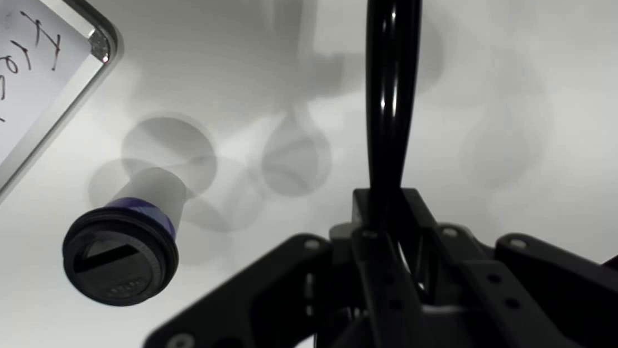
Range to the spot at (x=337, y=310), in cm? The depth of the spot at (x=337, y=310) is 12.6 centimeters.
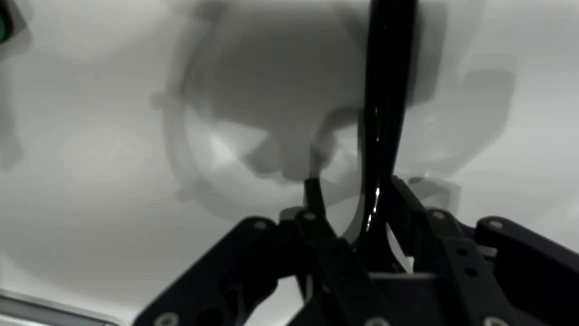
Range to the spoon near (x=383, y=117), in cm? The depth of the spoon near (x=383, y=117) is 15.4 centimeters.
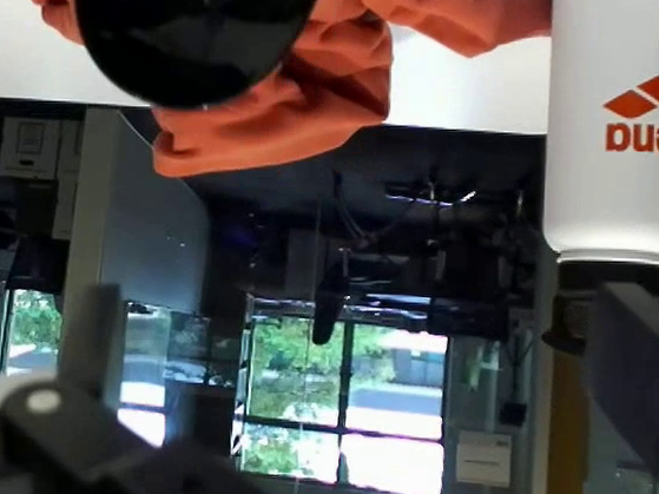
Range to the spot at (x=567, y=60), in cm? The depth of the spot at (x=567, y=60) is 60.2 centimeters.
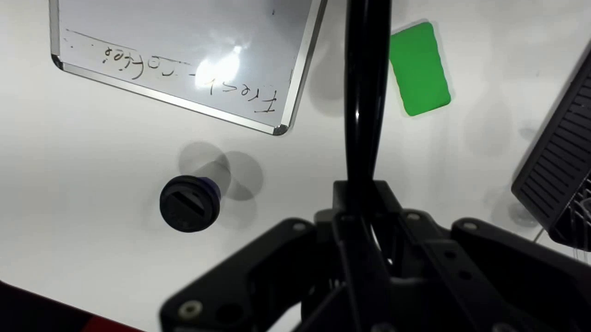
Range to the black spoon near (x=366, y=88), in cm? The depth of the black spoon near (x=366, y=88) is 14.4 centimeters.
